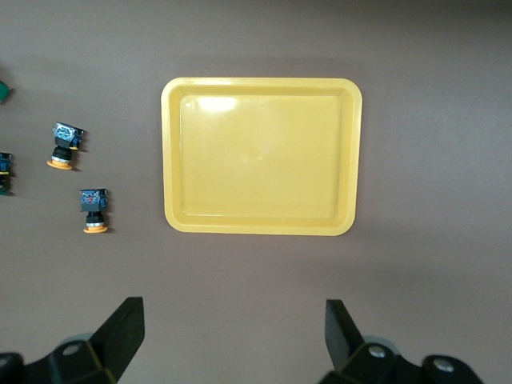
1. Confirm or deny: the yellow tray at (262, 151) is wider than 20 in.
no
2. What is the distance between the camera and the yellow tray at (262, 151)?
Roughly 21.7 in from the viewpoint.
